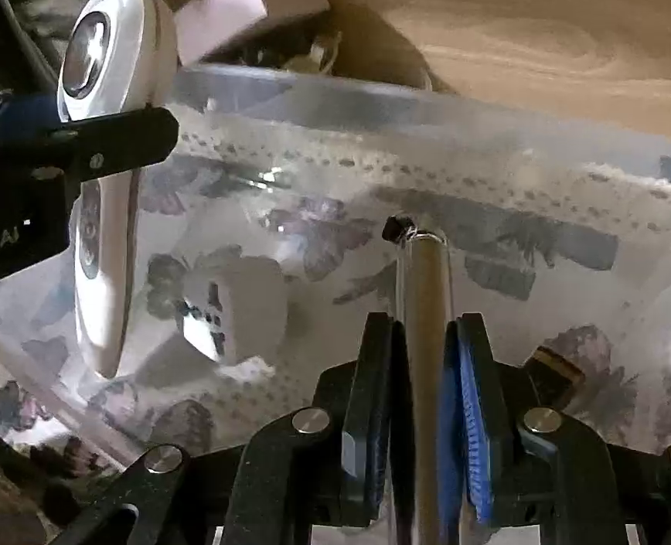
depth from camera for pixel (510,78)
About 26.0 centimetres.
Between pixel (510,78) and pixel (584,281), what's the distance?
About 14.2 centimetres.
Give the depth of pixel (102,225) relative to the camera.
About 15.4 centimetres.
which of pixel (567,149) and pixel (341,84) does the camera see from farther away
Pixel (341,84).
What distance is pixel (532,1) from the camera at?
About 21.4 centimetres.
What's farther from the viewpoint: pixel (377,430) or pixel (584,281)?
Pixel (584,281).
